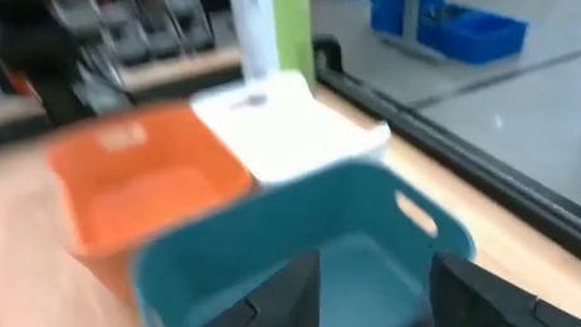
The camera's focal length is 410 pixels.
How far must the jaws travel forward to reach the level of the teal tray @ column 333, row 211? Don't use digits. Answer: two hundred thirty-three millimetres
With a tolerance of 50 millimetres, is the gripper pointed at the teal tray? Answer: no
